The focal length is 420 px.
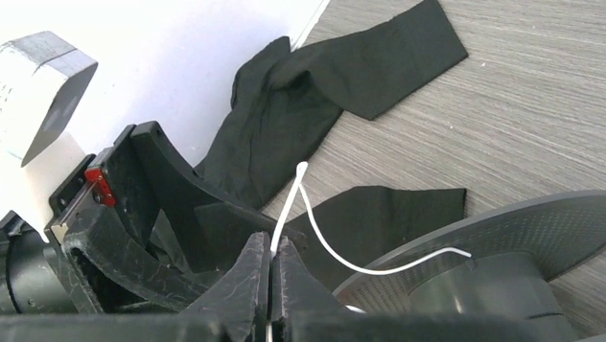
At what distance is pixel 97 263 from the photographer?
0.137 meters

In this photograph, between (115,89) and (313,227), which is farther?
(115,89)

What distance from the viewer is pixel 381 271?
0.219 metres

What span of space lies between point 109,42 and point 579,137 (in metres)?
0.542

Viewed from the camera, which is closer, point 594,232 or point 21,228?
point 21,228

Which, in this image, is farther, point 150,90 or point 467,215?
point 150,90

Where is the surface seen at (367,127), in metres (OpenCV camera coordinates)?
(0.076, -0.050, 0.499)

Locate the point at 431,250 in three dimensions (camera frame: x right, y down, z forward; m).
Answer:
(0.066, 0.041, 0.213)

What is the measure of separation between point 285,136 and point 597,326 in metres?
0.374

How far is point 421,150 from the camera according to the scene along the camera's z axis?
446mm

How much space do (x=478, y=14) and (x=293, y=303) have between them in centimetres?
47.1

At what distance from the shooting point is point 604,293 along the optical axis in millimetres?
312

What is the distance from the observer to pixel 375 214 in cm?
43.6

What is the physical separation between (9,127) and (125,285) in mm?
71

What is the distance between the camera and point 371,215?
17.26 inches

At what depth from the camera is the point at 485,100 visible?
42.5 cm

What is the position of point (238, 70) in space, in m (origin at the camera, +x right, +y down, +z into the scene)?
(-0.106, -0.162, 0.677)

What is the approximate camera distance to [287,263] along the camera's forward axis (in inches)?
4.42

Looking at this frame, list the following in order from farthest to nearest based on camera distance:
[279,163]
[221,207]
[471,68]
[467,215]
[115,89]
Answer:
[115,89] → [279,163] → [471,68] → [467,215] → [221,207]

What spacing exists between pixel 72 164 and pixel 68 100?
36 mm

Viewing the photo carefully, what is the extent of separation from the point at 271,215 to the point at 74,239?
40.4cm

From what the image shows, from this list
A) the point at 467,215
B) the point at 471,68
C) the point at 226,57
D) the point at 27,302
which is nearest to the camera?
the point at 27,302

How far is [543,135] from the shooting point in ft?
1.251
